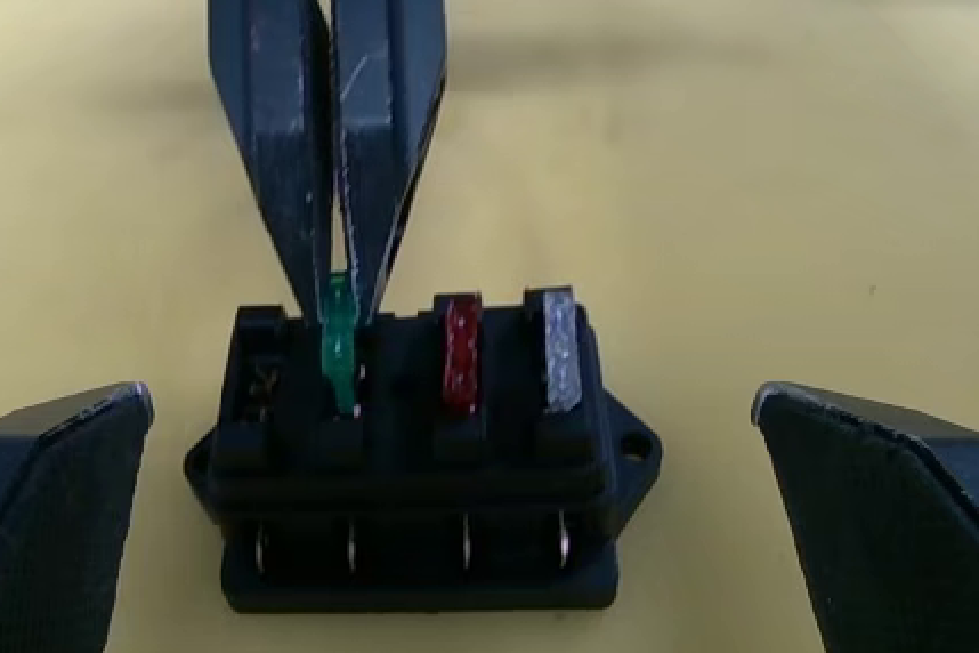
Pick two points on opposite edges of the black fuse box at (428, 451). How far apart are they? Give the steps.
True size: about 8.0 cm
Opposite edges: (188, 456), (660, 448)
Size in the image = sqrt((660 - 188)^2 + (456 - 448)^2) = 472 px
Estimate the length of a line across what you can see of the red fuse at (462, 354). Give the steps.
True size: about 1.9 cm
Opposite edges: (462, 295), (462, 416)
Size in the image = 416 - 295 = 121 px
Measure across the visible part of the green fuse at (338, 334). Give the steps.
True size: about 2.1 cm
Opposite edges: (338, 272), (338, 412)
Size in the image = 412 - 272 = 140 px
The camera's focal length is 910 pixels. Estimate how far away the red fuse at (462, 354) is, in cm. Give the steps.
Depth = focal length * true size / size in the image = 910 * 1.9 / 121 = 14.3 cm
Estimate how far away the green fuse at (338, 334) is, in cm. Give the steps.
Depth = focal length * true size / size in the image = 910 * 2.1 / 140 = 13.7 cm
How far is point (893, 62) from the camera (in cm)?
21.7
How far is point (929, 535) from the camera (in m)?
0.07
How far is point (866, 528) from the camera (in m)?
0.08
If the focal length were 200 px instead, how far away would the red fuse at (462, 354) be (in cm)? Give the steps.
Depth = focal length * true size / size in the image = 200 * 1.9 / 121 = 3.1 cm
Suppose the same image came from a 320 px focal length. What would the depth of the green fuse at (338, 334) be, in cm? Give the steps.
Depth = focal length * true size / size in the image = 320 * 2.1 / 140 = 4.8 cm
